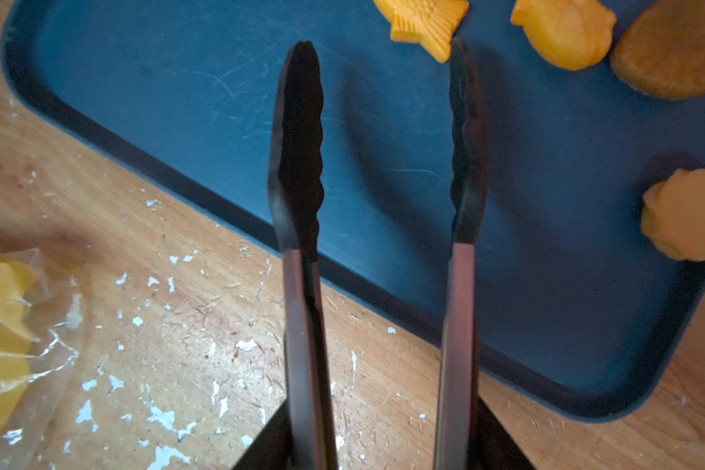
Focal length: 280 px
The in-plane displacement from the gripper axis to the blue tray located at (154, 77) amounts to 5 inches left and 4 inches up.
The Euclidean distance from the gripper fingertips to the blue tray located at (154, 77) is 8 inches.
